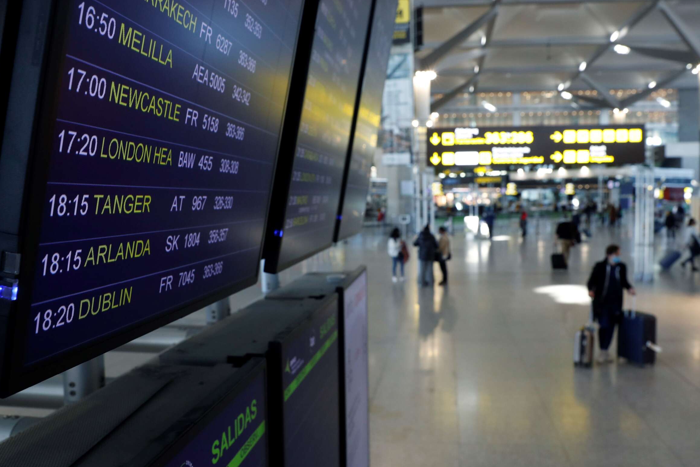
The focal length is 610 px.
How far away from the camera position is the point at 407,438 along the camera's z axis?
5.91m

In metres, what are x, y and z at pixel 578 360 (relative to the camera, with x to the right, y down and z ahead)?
(3.09, 1.71, 8.25)

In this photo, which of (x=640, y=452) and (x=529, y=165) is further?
(x=529, y=165)

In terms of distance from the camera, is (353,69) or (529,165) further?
(529,165)

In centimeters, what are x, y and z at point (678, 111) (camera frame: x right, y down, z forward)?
(2872, -1067, 5306)

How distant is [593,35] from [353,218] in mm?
40611

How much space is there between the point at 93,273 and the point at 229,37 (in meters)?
0.86

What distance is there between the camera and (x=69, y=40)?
1.09 meters

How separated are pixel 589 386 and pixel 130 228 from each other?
7.14 metres

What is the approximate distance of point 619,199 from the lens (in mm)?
46556

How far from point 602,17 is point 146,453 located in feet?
136

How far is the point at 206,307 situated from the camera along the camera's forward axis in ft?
11.5

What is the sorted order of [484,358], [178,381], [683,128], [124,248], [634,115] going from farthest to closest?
[634,115] → [683,128] → [484,358] → [178,381] → [124,248]

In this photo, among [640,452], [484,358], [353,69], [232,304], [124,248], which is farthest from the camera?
[232,304]

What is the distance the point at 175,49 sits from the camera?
1528 mm

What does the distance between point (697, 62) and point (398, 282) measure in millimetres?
31011

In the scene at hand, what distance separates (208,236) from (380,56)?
3.38 m

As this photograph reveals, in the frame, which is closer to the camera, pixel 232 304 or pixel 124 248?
pixel 124 248

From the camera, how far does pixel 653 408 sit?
6660 millimetres

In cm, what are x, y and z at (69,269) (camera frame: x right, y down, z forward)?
(-56, 7, 124)

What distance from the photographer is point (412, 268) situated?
62.9ft

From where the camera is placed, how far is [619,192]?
143ft

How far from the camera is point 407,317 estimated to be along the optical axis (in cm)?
1152
